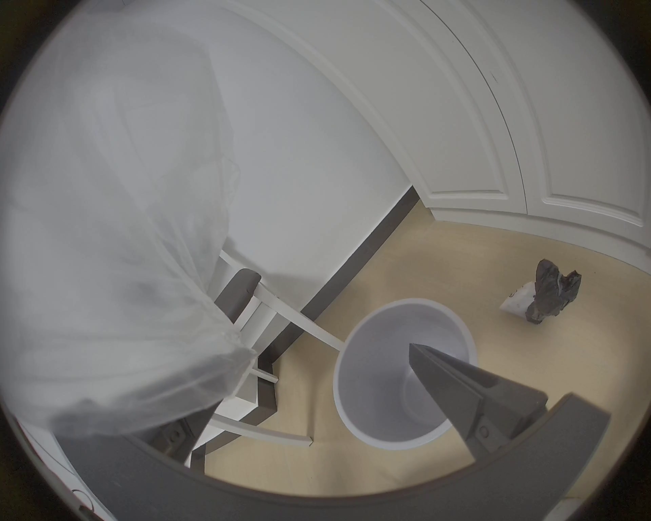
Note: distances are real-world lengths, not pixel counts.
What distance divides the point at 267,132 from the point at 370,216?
59.6 cm

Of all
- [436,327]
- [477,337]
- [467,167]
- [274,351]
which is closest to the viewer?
[436,327]

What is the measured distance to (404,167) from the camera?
1.834 ft

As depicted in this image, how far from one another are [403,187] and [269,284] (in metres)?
0.836

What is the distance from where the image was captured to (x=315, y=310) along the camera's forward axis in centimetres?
84.6

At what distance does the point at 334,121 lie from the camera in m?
0.652

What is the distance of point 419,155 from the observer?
0.466 m

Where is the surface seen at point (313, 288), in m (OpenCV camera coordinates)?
(-0.057, 0.128, 0.825)

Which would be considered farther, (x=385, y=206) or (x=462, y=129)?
(x=385, y=206)

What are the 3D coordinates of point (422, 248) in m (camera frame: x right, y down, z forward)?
(0.394, -0.055, 0.656)

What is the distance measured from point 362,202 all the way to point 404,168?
260 mm

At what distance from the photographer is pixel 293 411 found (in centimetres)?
53.5

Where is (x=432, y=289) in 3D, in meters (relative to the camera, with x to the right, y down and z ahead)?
(0.347, 0.089, 0.510)

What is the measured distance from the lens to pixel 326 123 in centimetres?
64.5

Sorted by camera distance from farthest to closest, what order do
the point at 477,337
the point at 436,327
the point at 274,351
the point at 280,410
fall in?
the point at 274,351, the point at 280,410, the point at 477,337, the point at 436,327

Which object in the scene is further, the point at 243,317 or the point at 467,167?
the point at 467,167

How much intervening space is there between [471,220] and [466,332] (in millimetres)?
547

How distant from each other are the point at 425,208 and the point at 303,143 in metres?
0.664

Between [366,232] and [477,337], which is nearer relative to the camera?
[477,337]

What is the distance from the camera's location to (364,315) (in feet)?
2.139

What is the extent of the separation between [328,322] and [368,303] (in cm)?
21.3

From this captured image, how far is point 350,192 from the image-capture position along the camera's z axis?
0.762 meters

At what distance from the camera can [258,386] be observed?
634mm
